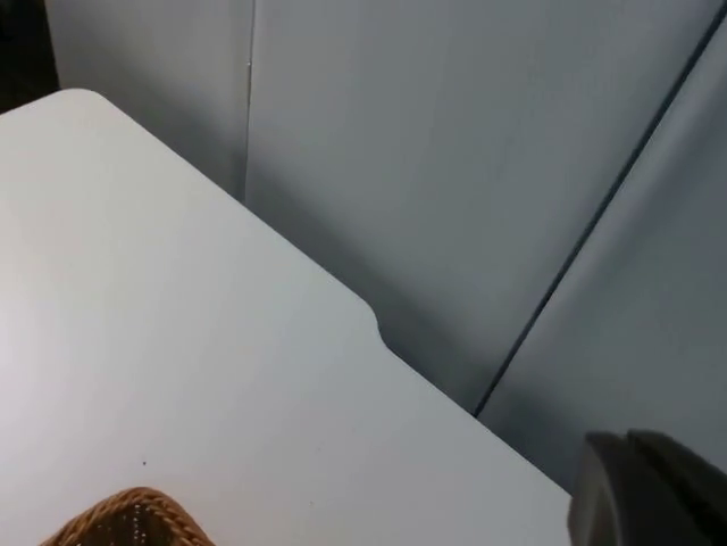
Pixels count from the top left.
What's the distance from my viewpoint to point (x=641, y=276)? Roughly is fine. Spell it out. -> five hundred thirty millimetres
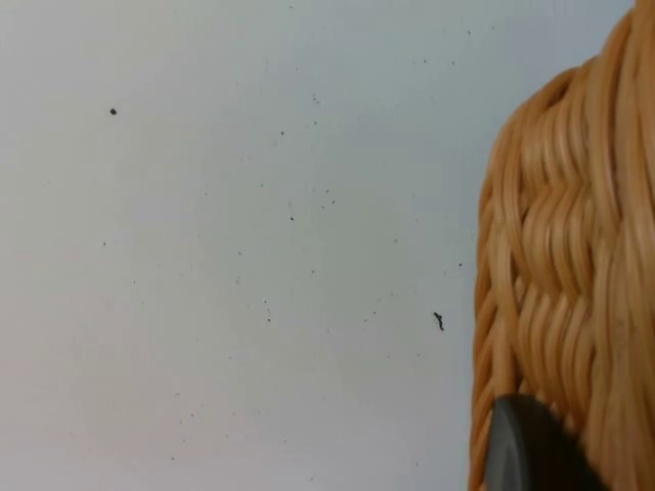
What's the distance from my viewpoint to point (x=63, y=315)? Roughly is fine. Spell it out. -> two hundred thirty-five millimetres
